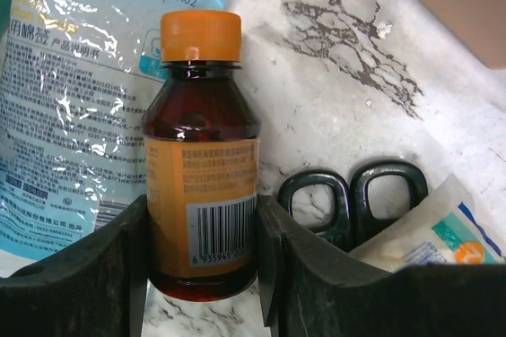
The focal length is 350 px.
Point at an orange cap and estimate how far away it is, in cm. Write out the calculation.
Pixel: (194, 34)
Edges: (161, 35), (240, 35)
Size in pixels = 240 − 161 = 79 px
True size ≈ 2.6 cm
Depth = focal length × true size / size in pixels = 350 × 2.6 / 79 = 11.5 cm
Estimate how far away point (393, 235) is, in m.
0.134
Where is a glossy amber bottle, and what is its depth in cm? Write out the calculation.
Pixel: (202, 128)
Edges: (201, 11), (201, 300)
Size in pixels = 300 − 11 = 289 px
True size ≈ 9.4 cm
Depth = focal length × true size / size in pixels = 350 × 9.4 / 289 = 11.4 cm
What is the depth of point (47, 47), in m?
0.131
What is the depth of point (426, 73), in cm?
13.9
